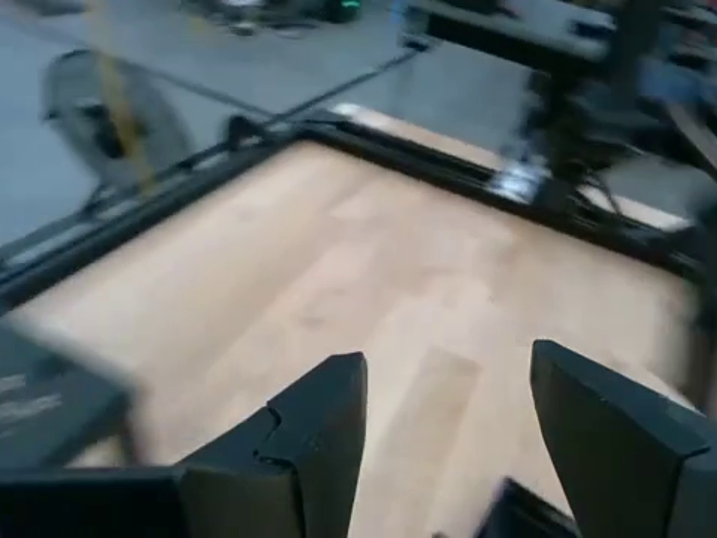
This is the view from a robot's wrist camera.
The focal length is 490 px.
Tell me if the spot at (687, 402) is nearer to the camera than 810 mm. yes
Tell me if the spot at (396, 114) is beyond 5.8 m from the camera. no
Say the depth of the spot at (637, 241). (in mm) 574 mm
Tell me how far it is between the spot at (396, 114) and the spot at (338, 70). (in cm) 77.7 cm
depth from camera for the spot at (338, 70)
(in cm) 356.7 cm
